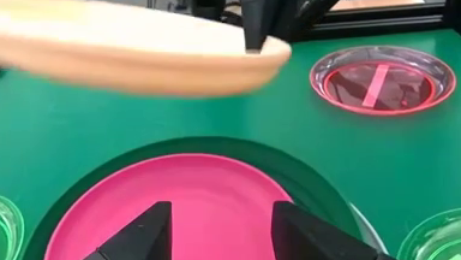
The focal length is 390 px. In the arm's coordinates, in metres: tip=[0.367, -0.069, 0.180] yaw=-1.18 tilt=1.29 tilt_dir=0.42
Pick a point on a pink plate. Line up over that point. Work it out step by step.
Pink plate: pixel (184, 237)
Where the gripper would land: below the picture
Error right in the picture ~ -0.029 m
Error up in the picture ~ 0.136 m
Picture right, in the arm's axes = (cos(yaw), sin(yaw)) = (cos(-1.18), sin(-1.18)) = (0.381, -0.925)
Picture up, in the arm's axes = (-sin(yaw), cos(yaw)) = (0.925, 0.381)
Move = error right * picture right + error up * picture up = -0.029 * (0.381, -0.925) + 0.136 * (0.925, 0.381) = (0.115, 0.079) m
New position = tip + move = (0.367, -0.069) + (0.115, 0.079) = (0.482, 0.010) m
Length of the move = sqrt(0.115**2 + 0.079**2) = 0.140 m
Lined up before moving (within 0.02 m)? 0.140 >= 0.02, so no
